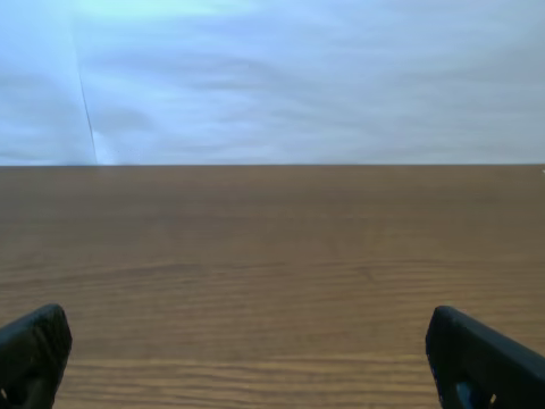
1. I want to know how far the pale backdrop @ (x=340, y=78) is from the camera. I need it in inches. Reply in plain English.
It's roughly 22.3 in from the lens.
2. I want to know how far the point at (x=385, y=294) is from the camera. I need it in inches. Reply in plain English.
It's roughly 14.8 in from the lens.
3. I want to know how far the point at (x=159, y=298) is from the camera. I need it in inches. Reply in plain English.
It's roughly 13.9 in from the lens.
4. I want to know how far the point at (x=39, y=293) is from the camera. I need it in inches. Reply in plain English.
It's roughly 13.7 in from the lens.
